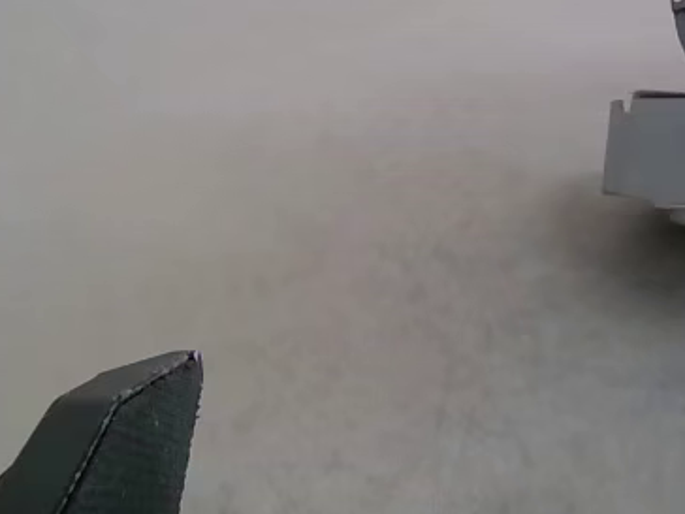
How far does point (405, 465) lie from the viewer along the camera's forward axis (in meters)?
0.172

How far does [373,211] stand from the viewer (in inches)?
9.75

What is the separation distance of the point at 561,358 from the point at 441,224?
0.064 metres

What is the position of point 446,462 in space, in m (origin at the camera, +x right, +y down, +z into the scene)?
(0.025, 0.048, 0.172)

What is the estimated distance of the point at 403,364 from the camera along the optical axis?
19.7 cm

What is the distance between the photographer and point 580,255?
22.6cm

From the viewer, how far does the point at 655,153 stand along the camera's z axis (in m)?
0.196

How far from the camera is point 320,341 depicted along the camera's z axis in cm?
20.5

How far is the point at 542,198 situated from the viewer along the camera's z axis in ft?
0.814

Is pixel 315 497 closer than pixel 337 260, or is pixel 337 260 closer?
pixel 315 497

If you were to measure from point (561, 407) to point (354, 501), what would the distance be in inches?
2.25

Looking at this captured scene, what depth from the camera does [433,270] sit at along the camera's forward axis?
22.4cm

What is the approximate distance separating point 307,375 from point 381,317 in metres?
0.029

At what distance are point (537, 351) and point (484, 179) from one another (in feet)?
0.260

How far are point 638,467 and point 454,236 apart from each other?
0.094m

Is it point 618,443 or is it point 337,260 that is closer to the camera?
point 618,443

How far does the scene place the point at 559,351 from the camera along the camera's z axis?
0.197 metres

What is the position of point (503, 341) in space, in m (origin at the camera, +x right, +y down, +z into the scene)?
(0.044, 0.023, 0.201)

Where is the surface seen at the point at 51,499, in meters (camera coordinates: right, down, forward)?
(-0.025, 0.021, 0.063)
